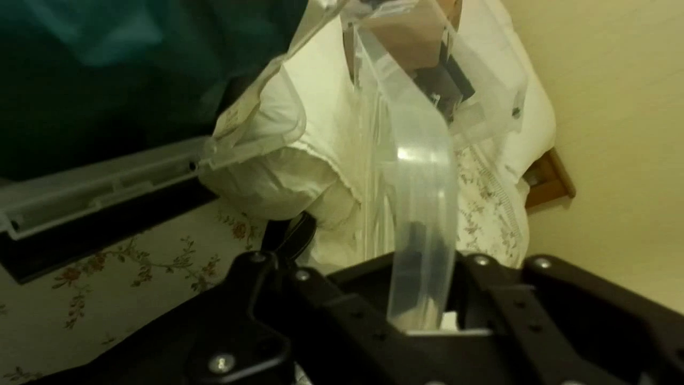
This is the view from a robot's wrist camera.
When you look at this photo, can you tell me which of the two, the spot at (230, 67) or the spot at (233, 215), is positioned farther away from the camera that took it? The spot at (233, 215).
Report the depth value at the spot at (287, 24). 0.21 m.
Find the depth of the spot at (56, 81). 0.17 m.
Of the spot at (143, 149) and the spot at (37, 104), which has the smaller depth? The spot at (37, 104).
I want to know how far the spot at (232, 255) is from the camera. 0.52 m.
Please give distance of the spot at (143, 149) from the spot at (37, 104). 0.08 m.
